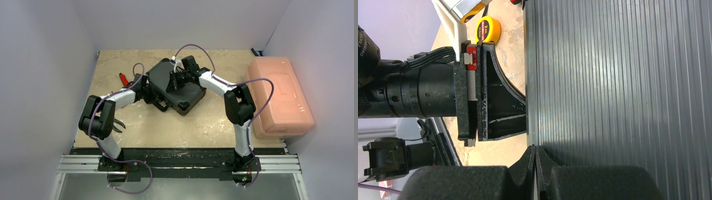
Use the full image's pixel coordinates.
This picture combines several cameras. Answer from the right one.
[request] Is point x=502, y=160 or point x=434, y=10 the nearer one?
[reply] point x=502, y=160
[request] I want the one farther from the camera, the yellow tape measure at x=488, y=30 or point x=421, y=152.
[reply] point x=421, y=152
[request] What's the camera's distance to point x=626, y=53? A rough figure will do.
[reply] roughly 12 centimetres
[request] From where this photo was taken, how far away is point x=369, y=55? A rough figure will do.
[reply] roughly 13 centimetres
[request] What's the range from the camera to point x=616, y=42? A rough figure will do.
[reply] roughly 12 centimetres
